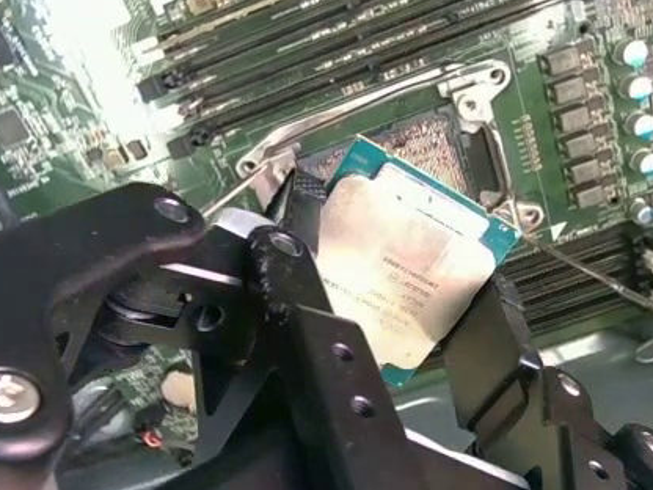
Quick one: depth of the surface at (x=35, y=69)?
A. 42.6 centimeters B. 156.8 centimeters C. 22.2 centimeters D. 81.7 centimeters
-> C
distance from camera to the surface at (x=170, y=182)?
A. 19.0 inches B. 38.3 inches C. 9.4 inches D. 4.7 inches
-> C
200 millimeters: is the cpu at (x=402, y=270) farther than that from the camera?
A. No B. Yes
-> A
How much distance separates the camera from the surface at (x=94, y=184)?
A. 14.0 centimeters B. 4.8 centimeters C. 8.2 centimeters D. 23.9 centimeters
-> D
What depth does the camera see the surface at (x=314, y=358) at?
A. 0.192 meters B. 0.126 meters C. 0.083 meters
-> C
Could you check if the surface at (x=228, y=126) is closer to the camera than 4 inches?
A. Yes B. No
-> B
